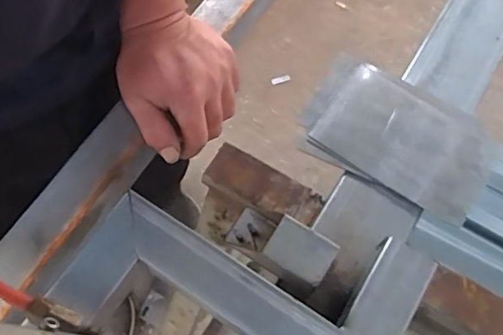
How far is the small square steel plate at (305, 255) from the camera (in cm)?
40.9
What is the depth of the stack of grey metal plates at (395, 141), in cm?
48.4
